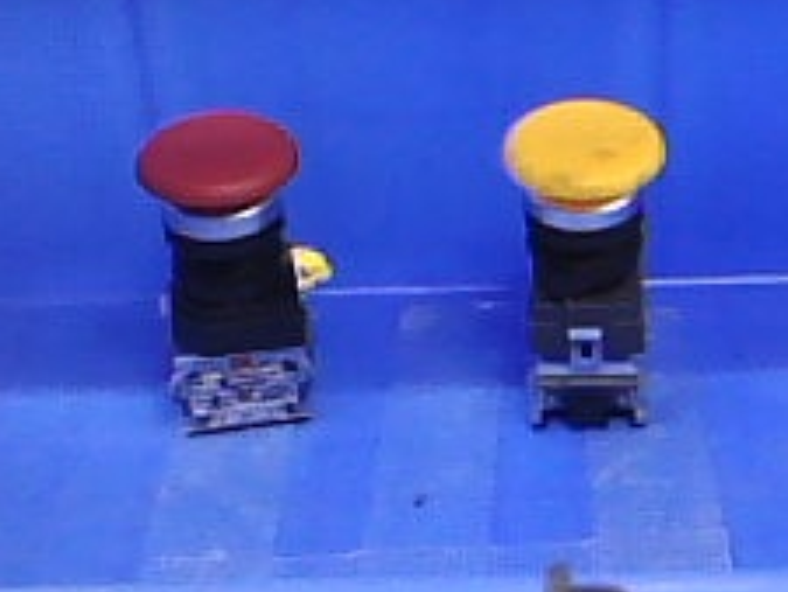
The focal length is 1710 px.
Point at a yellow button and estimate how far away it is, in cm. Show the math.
Pixel: (583, 152)
Endpoints: (506, 155), (667, 155)
Size in pixels = 667 - 506 = 161 px
True size ≈ 3.7 cm
Distance = focal length * true size / size in pixels = 1710 * 3.7 / 161 = 39.3 cm
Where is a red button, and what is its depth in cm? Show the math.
Pixel: (222, 166)
Endpoints: (138, 162), (299, 162)
Size in pixels = 299 - 138 = 161 px
True size ≈ 3.7 cm
Distance = focal length * true size / size in pixels = 1710 * 3.7 / 161 = 39.3 cm
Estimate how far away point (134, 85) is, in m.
0.446
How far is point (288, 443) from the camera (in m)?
0.422
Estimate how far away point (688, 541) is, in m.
0.385
